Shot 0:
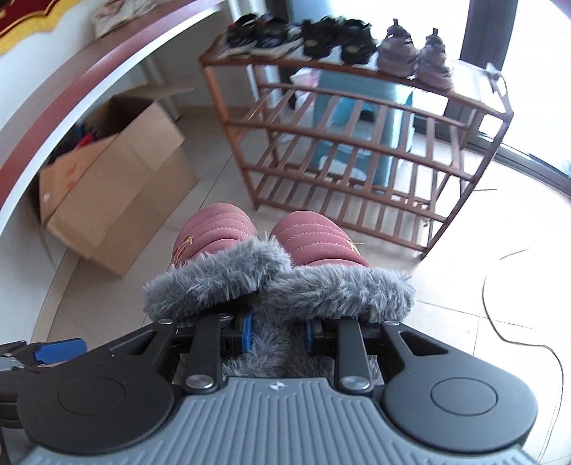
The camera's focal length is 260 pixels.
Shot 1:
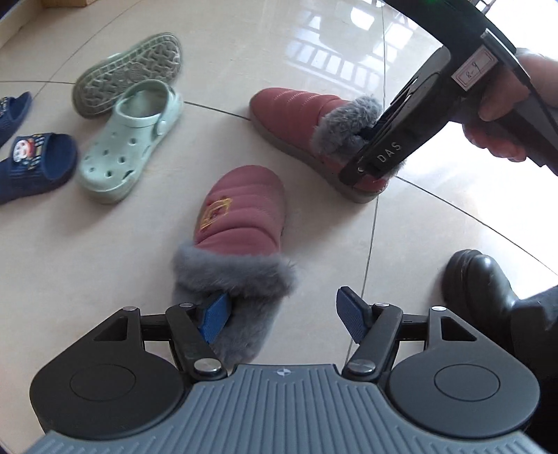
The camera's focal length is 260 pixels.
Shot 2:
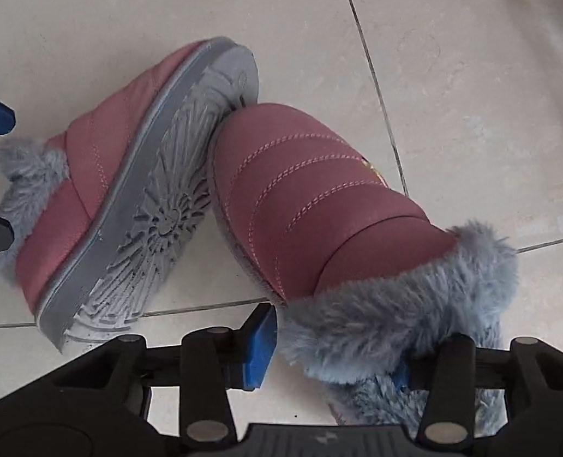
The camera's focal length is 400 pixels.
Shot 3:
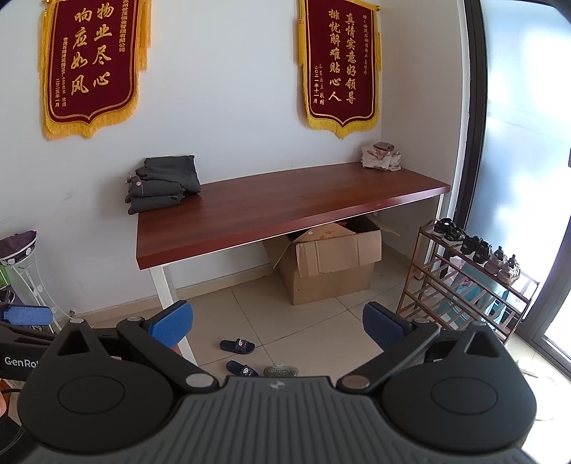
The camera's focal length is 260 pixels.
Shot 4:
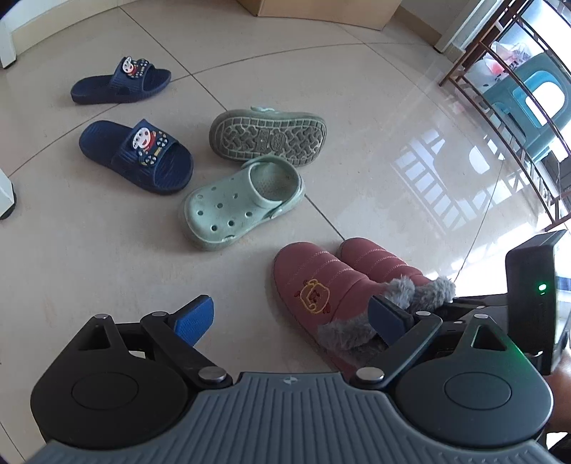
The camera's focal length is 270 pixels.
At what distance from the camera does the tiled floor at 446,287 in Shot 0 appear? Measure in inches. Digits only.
32.7
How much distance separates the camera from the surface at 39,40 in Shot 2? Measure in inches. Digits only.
13.8
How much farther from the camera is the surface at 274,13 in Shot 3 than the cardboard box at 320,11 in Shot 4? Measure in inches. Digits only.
23.4
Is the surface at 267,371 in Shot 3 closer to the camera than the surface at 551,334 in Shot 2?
no
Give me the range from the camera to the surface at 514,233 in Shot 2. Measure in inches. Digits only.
9.8
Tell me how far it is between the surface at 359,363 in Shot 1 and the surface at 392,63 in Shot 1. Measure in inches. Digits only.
23.5
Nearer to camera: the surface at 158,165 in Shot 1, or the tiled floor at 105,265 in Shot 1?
tiled floor at 105,265 in Shot 1
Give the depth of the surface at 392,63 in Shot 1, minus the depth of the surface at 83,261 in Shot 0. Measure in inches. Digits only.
-28.0
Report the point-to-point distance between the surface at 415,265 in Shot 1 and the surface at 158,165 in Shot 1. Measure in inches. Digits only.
13.2
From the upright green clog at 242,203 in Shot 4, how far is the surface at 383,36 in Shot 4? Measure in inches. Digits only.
40.3
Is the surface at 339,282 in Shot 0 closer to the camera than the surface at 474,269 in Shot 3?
yes
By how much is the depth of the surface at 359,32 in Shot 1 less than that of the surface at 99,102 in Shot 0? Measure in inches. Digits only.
21.6
